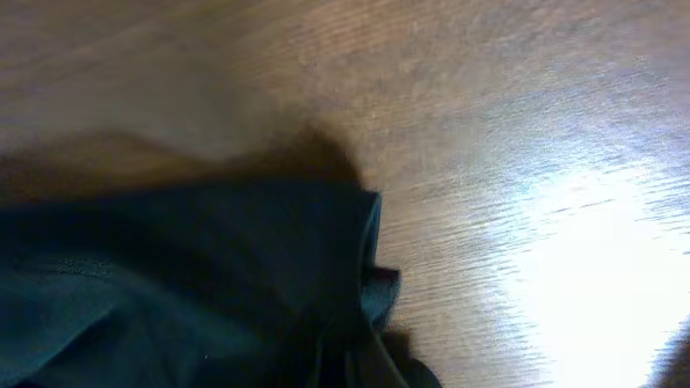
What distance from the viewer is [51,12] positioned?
104 mm

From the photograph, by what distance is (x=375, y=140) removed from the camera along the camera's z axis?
4.38 inches

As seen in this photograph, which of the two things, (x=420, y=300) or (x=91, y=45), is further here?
(x=420, y=300)

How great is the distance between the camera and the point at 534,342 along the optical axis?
13.4 cm

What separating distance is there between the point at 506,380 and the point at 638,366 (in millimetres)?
43

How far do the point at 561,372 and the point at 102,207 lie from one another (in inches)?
6.74

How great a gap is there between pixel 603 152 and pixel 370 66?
0.070 metres

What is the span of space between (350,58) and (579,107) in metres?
0.063

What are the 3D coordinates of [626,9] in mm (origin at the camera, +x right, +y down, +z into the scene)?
(69, -45, 93)

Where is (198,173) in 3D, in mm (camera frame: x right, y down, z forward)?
(-47, -7, 120)

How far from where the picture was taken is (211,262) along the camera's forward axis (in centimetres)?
12.5

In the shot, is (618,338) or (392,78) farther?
(618,338)

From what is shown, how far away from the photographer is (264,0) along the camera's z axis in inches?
3.90

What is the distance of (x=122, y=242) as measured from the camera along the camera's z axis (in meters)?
0.124

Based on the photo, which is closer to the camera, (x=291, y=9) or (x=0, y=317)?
(x=291, y=9)

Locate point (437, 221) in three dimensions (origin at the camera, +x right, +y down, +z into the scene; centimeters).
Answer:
(2.9, 0.9, 12.0)

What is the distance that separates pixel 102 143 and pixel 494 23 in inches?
4.83

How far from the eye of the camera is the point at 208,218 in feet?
0.398

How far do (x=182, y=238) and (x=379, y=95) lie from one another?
0.258 ft

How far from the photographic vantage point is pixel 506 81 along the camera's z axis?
102mm

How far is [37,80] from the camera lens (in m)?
0.113
